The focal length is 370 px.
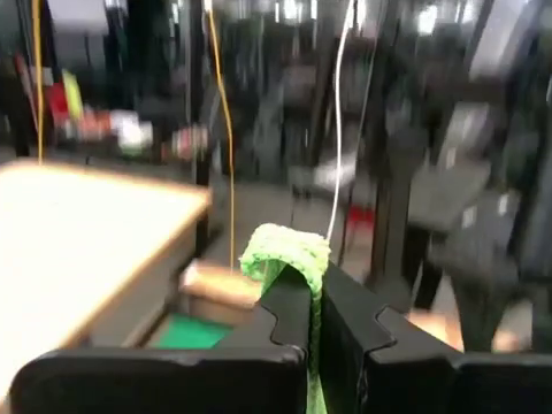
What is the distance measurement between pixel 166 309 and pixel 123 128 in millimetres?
1827

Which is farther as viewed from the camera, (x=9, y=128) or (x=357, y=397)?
(x=9, y=128)

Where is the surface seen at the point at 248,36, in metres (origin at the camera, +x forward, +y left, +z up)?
(2.940, 0.217, 1.351)

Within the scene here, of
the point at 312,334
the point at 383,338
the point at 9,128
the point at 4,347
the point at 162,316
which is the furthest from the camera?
the point at 9,128

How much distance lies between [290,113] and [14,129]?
6.364 ft

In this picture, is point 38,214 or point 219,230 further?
point 219,230

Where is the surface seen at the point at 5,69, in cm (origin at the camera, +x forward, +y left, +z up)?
(193.9, 145.7, 73.9)

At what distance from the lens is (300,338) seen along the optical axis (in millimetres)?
62

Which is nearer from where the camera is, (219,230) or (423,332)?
(423,332)

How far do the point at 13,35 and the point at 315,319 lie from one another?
3.93 m

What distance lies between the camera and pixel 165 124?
229.8 centimetres

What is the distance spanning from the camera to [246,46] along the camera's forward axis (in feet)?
9.74

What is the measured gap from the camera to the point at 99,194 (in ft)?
3.82

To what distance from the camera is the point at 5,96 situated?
6.523 feet

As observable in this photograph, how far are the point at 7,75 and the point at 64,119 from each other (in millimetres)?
449

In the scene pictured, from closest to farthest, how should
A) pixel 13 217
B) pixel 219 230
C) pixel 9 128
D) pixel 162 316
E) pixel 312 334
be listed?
pixel 312 334 < pixel 162 316 < pixel 13 217 < pixel 9 128 < pixel 219 230

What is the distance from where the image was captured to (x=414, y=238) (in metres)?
0.91

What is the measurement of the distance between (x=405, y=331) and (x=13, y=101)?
8.167ft

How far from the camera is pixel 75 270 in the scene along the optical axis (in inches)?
31.05

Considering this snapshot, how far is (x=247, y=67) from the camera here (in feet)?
9.91

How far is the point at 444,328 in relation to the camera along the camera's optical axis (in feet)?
2.37

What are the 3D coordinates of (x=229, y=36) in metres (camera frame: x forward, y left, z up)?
(2.965, 0.375, 1.365)

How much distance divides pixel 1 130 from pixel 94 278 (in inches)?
73.18
